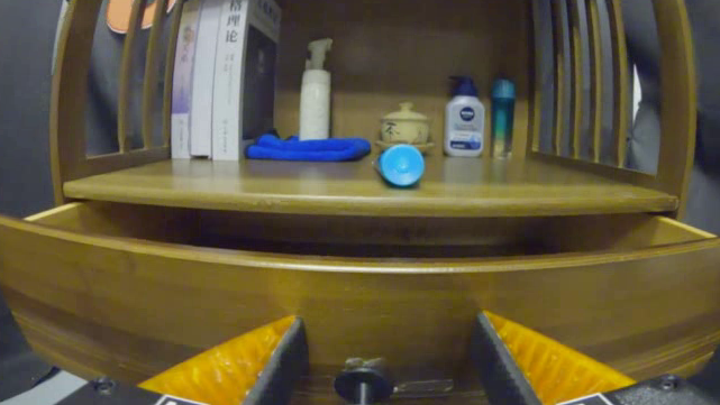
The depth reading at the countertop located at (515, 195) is 243 mm.
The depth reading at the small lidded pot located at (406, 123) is 482 mm.
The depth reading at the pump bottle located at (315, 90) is 506 mm.
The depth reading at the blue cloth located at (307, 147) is 432 mm.
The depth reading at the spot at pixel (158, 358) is 162 mm.
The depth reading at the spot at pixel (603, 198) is 228 mm.
